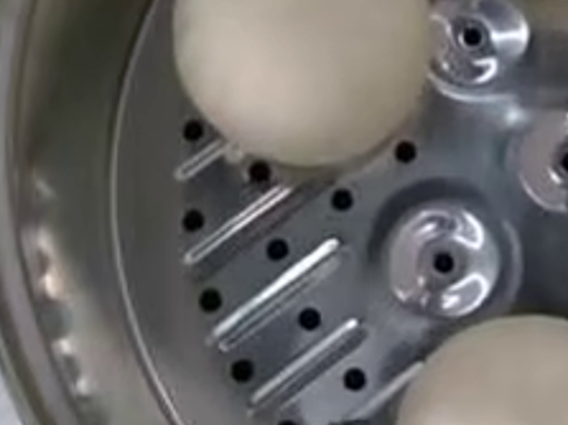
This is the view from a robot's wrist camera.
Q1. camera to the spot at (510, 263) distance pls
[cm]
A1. About 24.7 cm.

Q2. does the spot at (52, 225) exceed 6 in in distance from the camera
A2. yes

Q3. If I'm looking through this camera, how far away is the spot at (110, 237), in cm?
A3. Somewhere near 26.1 cm.

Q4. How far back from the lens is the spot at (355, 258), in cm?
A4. Around 25.7 cm.

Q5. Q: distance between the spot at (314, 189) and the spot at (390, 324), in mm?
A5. 48 mm

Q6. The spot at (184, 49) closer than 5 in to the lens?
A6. no

